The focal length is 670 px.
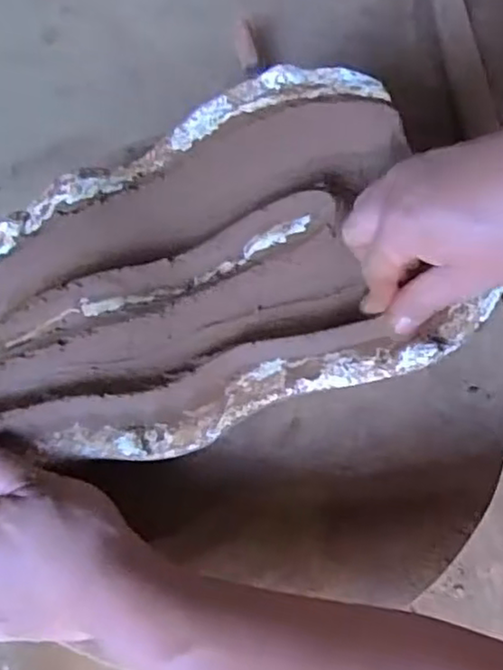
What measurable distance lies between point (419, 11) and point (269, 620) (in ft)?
2.925

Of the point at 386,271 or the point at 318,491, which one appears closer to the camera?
the point at 386,271

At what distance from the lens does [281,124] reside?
46.1 centimetres

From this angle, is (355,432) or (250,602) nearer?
(250,602)

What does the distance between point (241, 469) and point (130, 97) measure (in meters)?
0.687

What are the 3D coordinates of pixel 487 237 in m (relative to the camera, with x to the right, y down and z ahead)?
(0.120, -0.049, 0.332)

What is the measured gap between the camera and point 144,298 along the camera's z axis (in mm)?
433

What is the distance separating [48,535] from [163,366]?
0.403 ft

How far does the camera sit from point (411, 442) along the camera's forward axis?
0.426 metres

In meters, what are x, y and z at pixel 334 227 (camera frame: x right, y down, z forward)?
(0.054, -0.069, 0.426)

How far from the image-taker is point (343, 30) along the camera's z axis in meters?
0.942

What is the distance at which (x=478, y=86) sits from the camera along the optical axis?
0.862m

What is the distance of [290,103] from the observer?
45.9 centimetres

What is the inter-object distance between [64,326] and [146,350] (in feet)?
0.173

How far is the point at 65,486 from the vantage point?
379mm

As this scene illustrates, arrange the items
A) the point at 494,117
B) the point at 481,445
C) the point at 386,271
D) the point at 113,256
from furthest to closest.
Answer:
1. the point at 494,117
2. the point at 113,256
3. the point at 481,445
4. the point at 386,271

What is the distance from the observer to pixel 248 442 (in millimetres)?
438

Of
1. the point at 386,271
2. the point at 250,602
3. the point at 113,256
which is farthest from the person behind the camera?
the point at 113,256

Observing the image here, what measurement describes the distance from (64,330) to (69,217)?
7.8cm

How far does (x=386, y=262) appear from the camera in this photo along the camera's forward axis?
36.0 cm

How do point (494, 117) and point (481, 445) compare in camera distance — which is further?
point (494, 117)

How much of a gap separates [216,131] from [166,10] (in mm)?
634

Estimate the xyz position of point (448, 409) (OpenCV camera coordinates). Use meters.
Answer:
(0.128, 0.048, 0.432)
